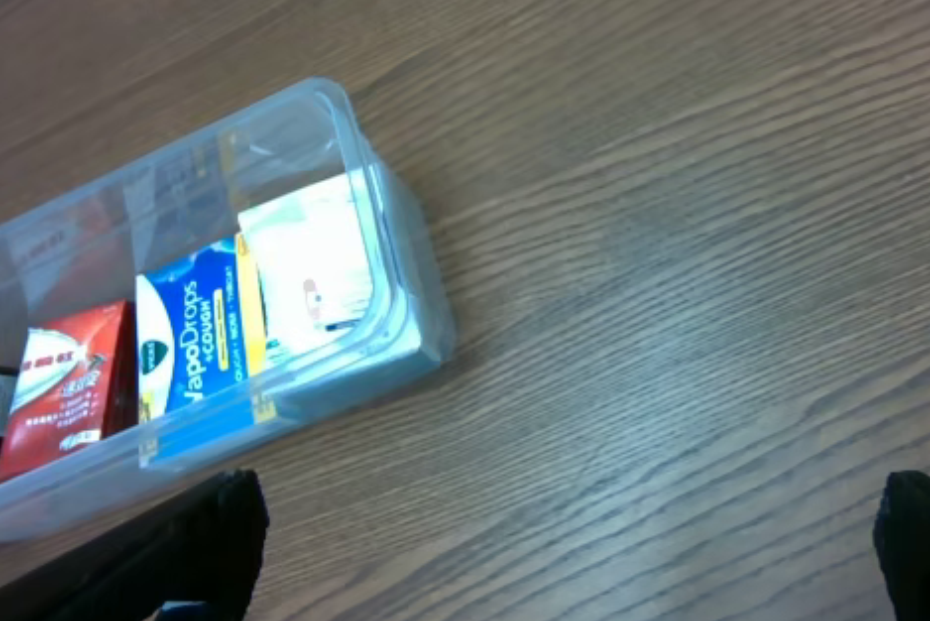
[INFO] lateral correction for the red box at (76,403) (inches; use signs: + is left): +10.4
[INFO] fingers to the red box at (76,403) forward along the gripper's pointing direction (inches): 8.3
